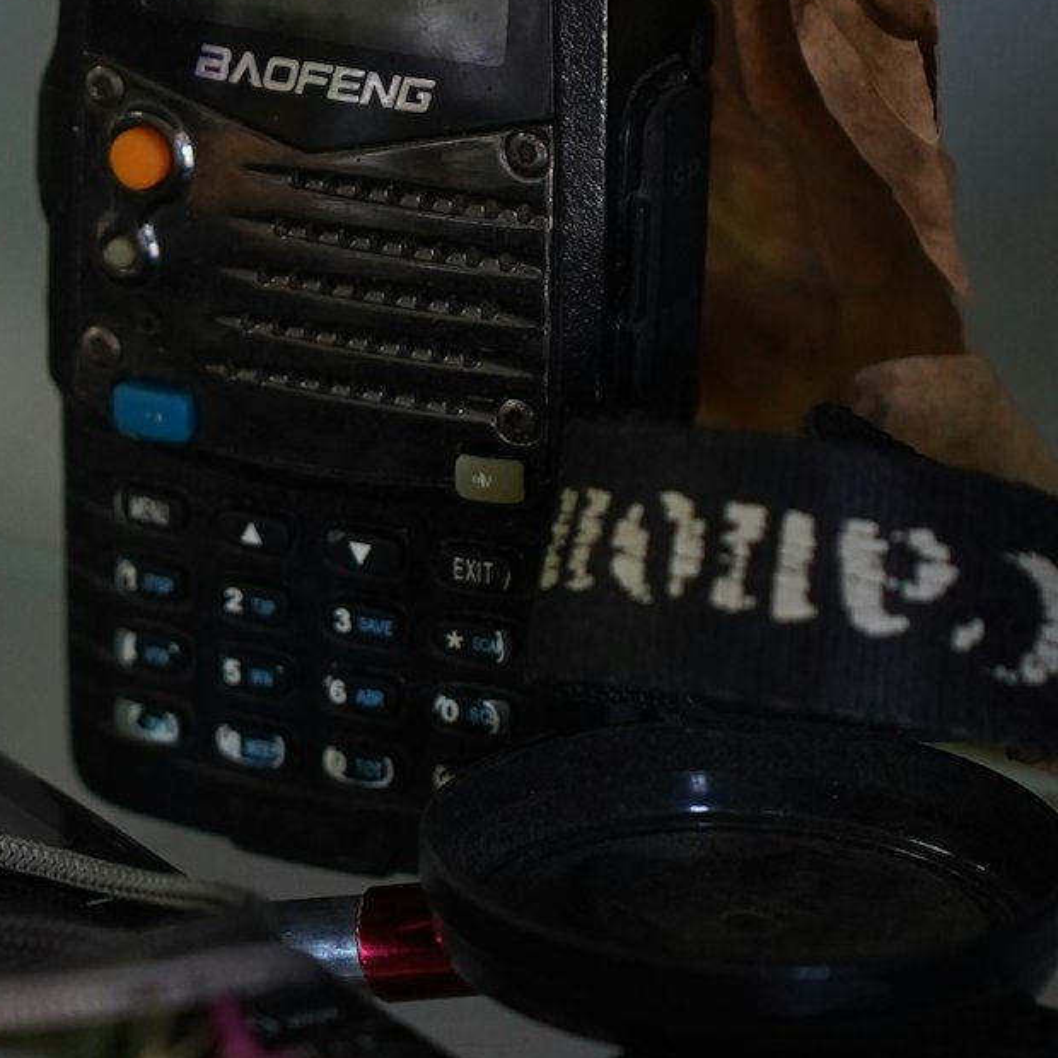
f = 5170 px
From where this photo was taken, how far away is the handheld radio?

Approximately 53.9 cm.

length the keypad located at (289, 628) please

Approximately 4.8 cm.

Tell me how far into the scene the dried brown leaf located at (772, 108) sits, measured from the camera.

Approximately 56.1 cm.

